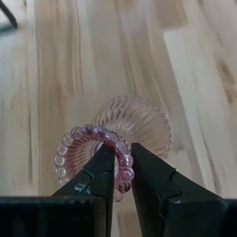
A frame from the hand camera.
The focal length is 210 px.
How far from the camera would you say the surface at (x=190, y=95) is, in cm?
Its depth is about 19.9 cm.

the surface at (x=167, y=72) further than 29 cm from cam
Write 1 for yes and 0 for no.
0

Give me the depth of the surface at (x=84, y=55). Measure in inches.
Maybe 8.8 in.

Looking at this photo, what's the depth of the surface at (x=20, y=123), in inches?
Approximately 8.5 in.

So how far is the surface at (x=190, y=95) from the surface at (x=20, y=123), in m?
That's roughly 0.171 m.

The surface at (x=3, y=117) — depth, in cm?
Depth: 22.1 cm.

